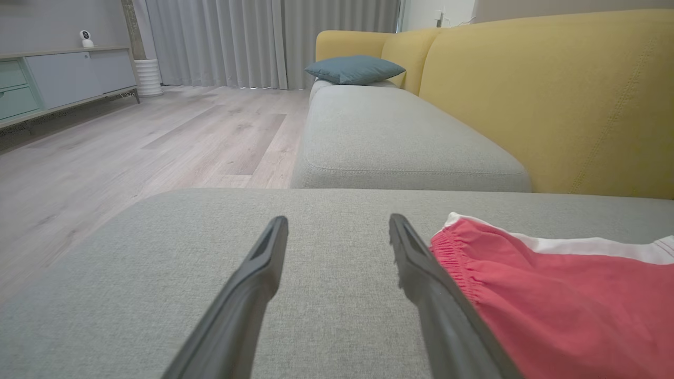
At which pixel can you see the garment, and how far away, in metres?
(568, 300), 0.149 metres

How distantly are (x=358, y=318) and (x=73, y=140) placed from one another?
7.178 feet

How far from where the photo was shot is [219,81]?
3.384 m

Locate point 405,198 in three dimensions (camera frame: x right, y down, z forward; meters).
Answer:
(0.099, -0.003, 0.374)

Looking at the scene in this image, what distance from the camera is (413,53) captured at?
153.2cm

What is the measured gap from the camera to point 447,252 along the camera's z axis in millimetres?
191

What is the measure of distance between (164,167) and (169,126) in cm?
75.1

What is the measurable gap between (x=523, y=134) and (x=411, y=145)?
0.318m

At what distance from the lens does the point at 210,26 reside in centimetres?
306.0

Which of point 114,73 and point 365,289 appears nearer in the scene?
point 365,289

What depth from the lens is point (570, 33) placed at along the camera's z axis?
0.553m

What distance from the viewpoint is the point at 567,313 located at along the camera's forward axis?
0.478ft

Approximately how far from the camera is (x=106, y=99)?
249.2 centimetres

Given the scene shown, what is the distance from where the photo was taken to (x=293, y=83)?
3.427 metres

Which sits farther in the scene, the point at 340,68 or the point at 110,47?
the point at 110,47

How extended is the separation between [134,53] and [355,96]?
2.818 meters

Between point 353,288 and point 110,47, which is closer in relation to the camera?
point 353,288

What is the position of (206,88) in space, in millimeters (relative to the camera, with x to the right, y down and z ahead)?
(-1661, -1426, 3224)
